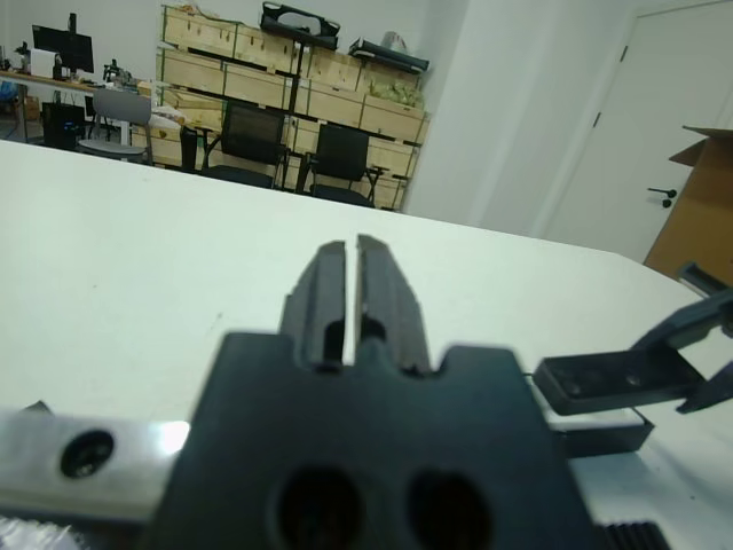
The z-distance from the camera to the surface at <395, 72> is 2.41 m.
In this image, the depth of the surface at <301, 117> is roughly 2.42 m.
Of the surface at <693, 103> and the surface at <146, 21>, nearest the camera position is the surface at <693, 103>.
Between the surface at <53, 389> and the surface at <483, 75>, the one closer to the camera is the surface at <53, 389>.
The straight-line distance between the surface at <483, 75> and the surface at <146, 21> is 2.56 m.
